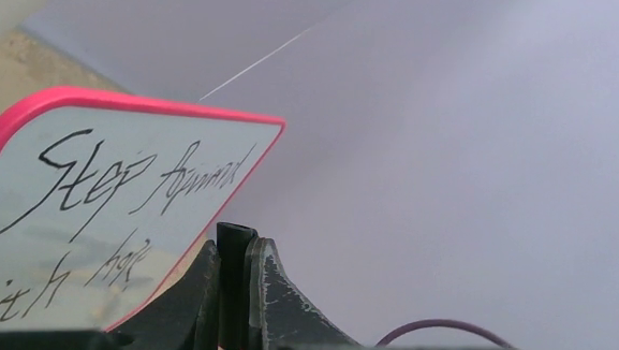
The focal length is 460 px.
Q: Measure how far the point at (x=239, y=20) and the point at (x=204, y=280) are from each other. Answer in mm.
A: 792 millimetres.
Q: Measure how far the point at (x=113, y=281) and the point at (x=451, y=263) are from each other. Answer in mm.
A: 518 millimetres.
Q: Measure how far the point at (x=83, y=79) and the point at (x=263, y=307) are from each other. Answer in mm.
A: 718 millimetres.
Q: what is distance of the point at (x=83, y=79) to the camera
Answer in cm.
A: 69.2 centimetres.
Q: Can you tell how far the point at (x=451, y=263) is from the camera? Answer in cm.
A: 71.9 centimetres.
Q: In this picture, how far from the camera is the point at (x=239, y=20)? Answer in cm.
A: 82.6 centimetres.
